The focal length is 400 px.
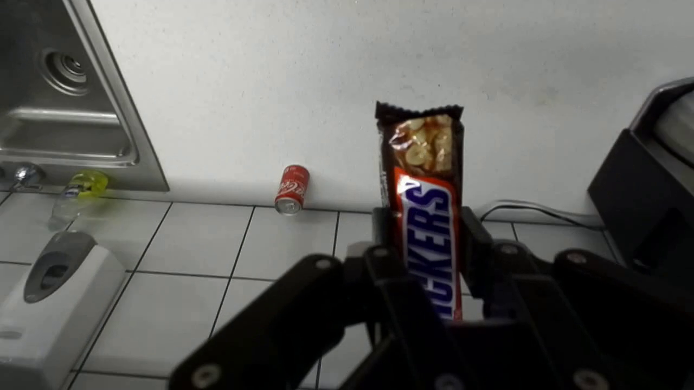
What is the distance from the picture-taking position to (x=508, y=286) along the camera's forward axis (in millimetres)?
105

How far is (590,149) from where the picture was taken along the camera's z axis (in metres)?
0.749

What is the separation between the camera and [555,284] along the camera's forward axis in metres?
0.102

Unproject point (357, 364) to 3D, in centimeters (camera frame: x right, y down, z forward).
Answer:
(1.2, 28.4, 67.0)

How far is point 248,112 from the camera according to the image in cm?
76.6

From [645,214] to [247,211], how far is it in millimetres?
783

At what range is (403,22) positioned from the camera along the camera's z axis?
0.620 metres

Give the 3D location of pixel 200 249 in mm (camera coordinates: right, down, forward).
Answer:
(-320, 116, 850)

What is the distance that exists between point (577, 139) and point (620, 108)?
0.082 m

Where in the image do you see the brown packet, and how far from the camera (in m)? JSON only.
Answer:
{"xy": [423, 146], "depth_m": 0.164}

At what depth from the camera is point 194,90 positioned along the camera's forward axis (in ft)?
2.451

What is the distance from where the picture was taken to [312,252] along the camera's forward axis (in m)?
0.855

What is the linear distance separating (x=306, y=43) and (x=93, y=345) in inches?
24.87

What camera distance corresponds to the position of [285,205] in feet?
2.580

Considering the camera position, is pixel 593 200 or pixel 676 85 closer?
pixel 676 85

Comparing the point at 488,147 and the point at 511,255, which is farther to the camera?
the point at 488,147

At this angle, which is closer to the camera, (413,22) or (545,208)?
(413,22)

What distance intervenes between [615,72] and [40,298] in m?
1.003
